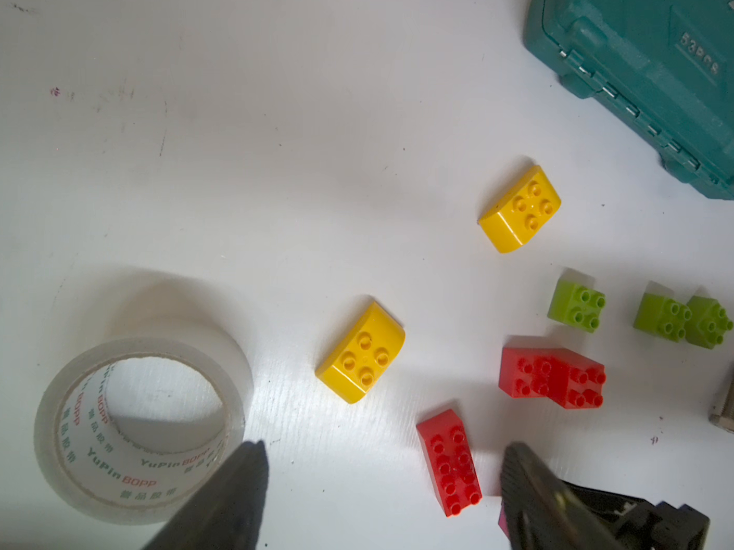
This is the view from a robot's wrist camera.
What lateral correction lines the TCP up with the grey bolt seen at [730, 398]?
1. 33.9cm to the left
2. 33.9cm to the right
2.
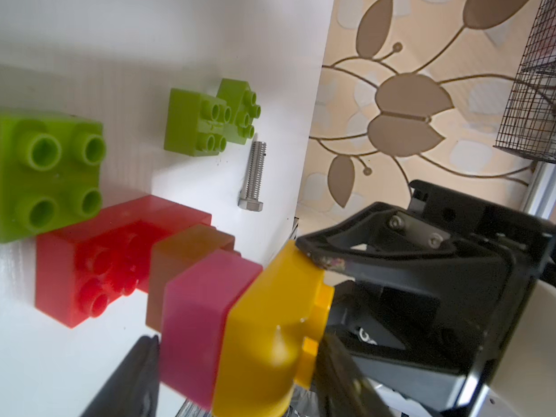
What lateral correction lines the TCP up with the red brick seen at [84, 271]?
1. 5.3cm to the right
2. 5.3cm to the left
2.
